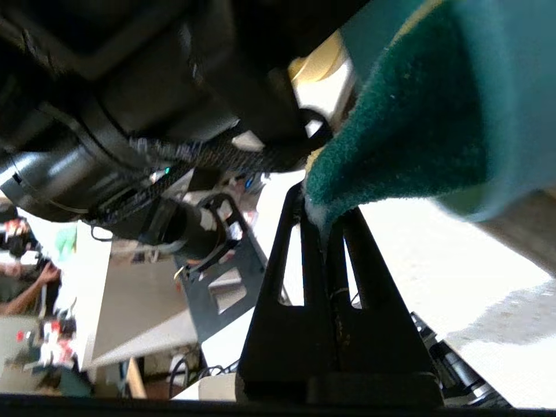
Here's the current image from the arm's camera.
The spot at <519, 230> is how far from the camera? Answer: 0.306 m
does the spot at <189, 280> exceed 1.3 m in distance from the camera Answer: No
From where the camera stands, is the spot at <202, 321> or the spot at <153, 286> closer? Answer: The spot at <202, 321>
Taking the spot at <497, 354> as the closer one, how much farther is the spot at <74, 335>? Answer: 1.335 m
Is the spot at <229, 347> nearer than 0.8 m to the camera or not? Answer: Yes
